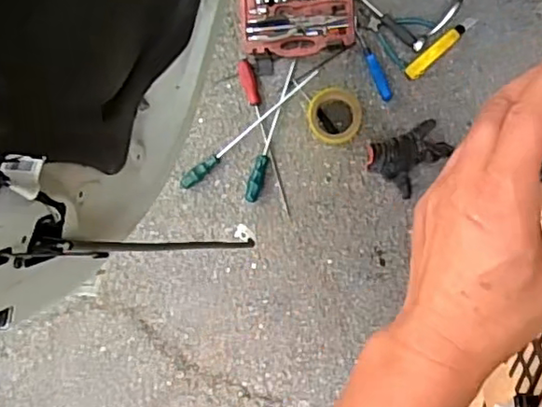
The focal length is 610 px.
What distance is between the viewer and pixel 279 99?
1261mm

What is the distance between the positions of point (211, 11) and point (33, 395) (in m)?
0.903

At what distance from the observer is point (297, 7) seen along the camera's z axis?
1220 mm

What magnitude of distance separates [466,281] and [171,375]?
1121 mm

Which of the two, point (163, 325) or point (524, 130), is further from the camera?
point (163, 325)

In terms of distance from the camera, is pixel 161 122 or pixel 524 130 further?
pixel 161 122

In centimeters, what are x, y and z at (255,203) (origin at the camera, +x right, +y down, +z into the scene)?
(-3.0, 0.1, 127.8)

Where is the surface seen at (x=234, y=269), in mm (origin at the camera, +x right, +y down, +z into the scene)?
(-72, 136, 1286)

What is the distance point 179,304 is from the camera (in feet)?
4.283

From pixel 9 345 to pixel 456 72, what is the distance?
1.071 meters

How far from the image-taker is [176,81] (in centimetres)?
85.5

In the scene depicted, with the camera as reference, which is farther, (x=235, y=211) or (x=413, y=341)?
(x=235, y=211)

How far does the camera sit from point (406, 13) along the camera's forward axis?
1.198 metres

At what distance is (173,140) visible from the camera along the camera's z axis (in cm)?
86.9

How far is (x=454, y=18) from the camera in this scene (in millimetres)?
1177

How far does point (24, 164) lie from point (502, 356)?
0.420m

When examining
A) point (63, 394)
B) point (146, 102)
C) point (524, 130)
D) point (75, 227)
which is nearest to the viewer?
point (524, 130)

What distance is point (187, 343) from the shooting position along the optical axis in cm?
130.6

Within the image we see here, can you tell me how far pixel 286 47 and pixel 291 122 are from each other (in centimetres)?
15.3

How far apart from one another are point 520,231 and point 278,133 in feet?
3.355

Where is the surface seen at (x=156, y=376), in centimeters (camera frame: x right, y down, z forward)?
(-23.4, 36.0, 131.3)

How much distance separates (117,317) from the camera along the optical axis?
1.325 metres

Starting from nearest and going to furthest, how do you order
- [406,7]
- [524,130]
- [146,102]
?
[524,130] < [146,102] < [406,7]
